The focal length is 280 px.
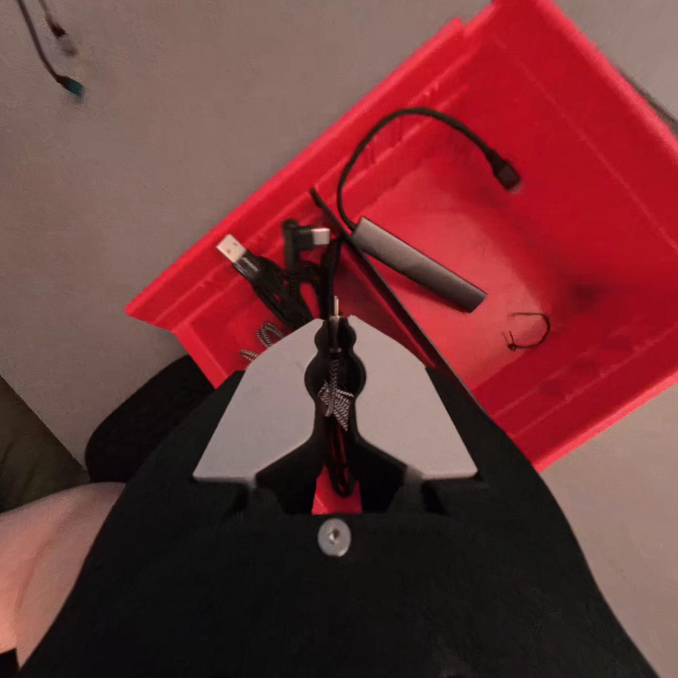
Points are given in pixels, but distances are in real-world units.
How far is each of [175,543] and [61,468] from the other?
1.577 ft

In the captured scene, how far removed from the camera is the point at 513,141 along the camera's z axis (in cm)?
19.8

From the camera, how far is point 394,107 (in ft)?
0.549

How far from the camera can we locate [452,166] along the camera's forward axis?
9.51 inches

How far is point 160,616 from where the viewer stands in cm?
4.1

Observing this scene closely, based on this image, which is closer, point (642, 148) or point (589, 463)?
point (642, 148)

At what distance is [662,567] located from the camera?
0.240m

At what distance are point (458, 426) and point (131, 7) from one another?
17.90 inches

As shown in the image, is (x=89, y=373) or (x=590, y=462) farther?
(x=89, y=373)

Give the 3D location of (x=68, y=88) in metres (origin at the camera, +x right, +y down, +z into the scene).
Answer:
(-0.251, -0.233, 0.264)

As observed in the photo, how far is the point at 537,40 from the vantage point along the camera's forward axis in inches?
5.93

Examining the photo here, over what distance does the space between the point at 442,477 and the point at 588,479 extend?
27.6cm

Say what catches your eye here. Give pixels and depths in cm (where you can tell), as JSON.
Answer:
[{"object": "loose black tie", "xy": [528, 330]}, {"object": "braided usb-c cable", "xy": [334, 399]}, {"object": "red bin", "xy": [572, 121], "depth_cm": 16.2}, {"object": "thin black divider", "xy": [388, 293], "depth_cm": 19.1}]

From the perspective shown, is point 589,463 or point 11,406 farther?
point 11,406

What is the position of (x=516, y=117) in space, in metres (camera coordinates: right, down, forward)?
(0.116, -0.145, 0.186)

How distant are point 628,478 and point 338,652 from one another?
325 millimetres

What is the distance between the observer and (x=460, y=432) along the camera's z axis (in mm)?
74

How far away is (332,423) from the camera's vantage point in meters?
0.194
